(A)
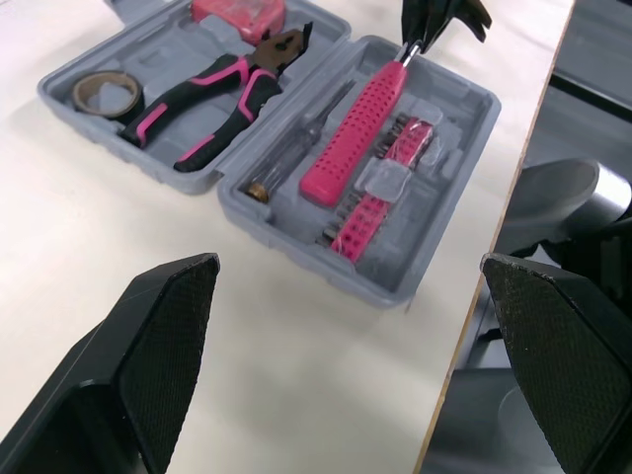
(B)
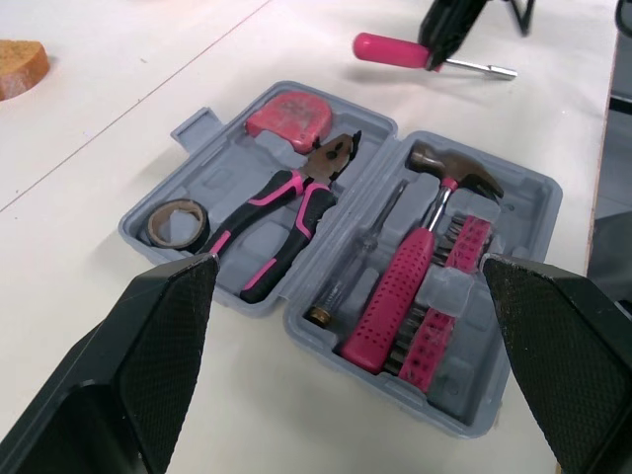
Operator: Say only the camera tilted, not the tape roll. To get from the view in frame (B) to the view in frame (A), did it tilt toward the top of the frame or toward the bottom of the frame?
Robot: toward the bottom of the frame
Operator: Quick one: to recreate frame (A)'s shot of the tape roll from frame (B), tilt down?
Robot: yes
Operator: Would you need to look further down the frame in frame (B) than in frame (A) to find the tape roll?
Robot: yes
